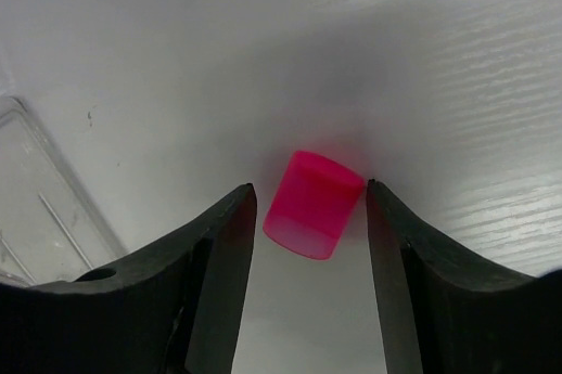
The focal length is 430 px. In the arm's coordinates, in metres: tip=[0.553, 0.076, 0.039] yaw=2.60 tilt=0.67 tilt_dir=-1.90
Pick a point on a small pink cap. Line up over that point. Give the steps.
Small pink cap: at (313, 203)
Spot straight below the gripper: (310, 191)
Offset right in the picture ≈ 0.002 m
Offset up in the picture ≈ -0.003 m
Picture right, in the arm's axes = (cos(yaw), sin(yaw)) = (cos(2.60), sin(2.60)) = (-0.857, 0.516)
Picture up, in the arm's axes = (-sin(yaw), cos(yaw)) = (-0.516, -0.857)
Move = offset right · picture right + offset up · picture up = 0.002 · (-0.857, 0.516) + (-0.003) · (-0.516, -0.857) = (0.000, 0.004) m
New position = tip + move = (0.553, 0.076) + (0.000, 0.004) = (0.553, 0.080) m
Distance to move = √(0.000² + 0.004²) = 0.004 m
Already lined up (within 0.02 m)? 0.004 < 0.02, so yes
